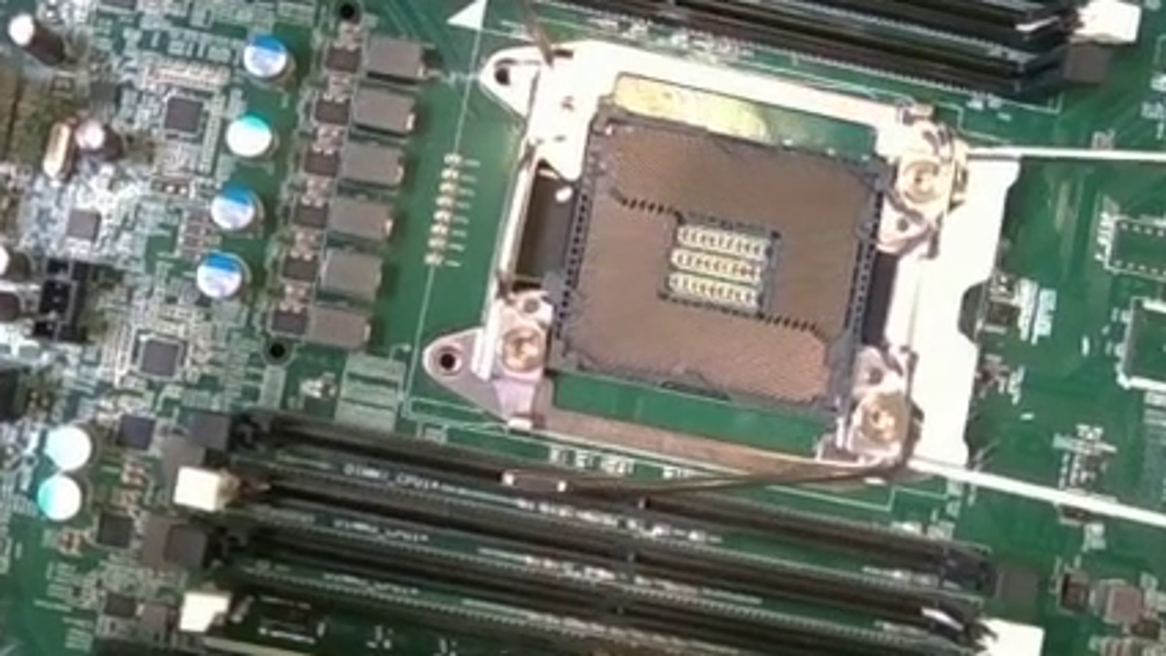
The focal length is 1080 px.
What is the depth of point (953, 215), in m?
0.21
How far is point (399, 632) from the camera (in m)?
0.20
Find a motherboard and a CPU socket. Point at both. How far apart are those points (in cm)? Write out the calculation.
Motherboard: pixel (775, 322), depth ≈ 21.0 cm
CPU socket: pixel (744, 253), depth ≈ 21.1 cm
Offset in the image plane ≈ 1.5 cm
Depth offset = 21.1 − 21.0 = 0.1 cm
Straight-line distance = √(offset in the image plane² + depth offset²) = √(1.5² + 0.1²) = 1.5 cm
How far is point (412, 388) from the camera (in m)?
0.21
